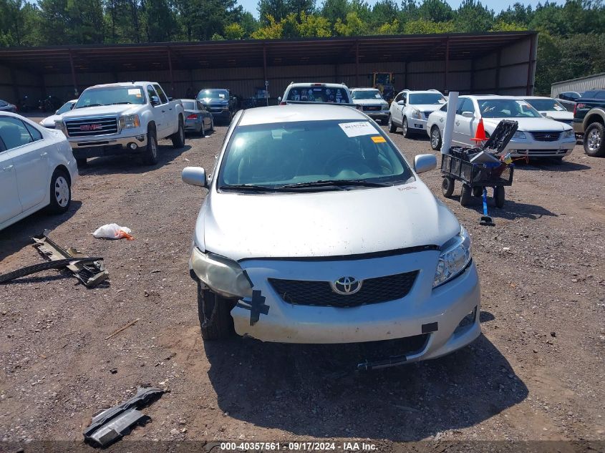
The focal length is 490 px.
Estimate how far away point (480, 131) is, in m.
7.848
